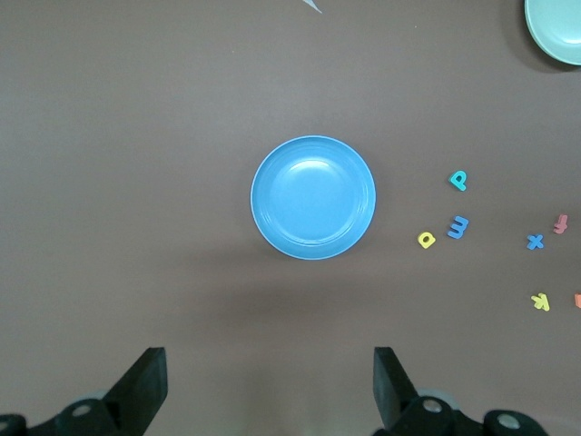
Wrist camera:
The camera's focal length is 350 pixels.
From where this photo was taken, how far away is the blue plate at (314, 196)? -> 57.3cm.
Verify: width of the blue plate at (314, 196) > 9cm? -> Yes.
